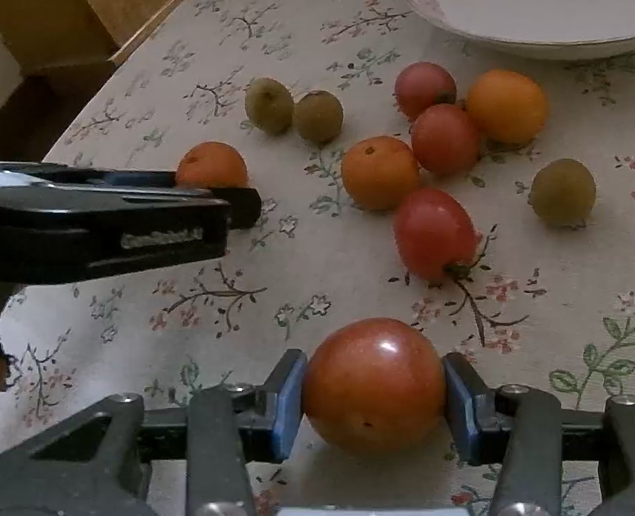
Operator: Camera-to-pixel 499,434 range? Tell me briefly.
Robot: 3.7 inches.
Operator: How far from the camera would you say pixel 512,182 is? Tell me briefly.
Robot: 7.8 inches or so.
Operator: Let me know the depth of pixel 141,16. Tell me briefly.
Robot: About 32.5 inches.
